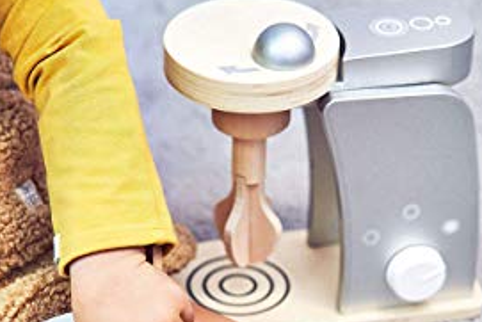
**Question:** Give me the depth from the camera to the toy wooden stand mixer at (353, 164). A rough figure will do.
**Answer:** Estimated at 1.2 m.

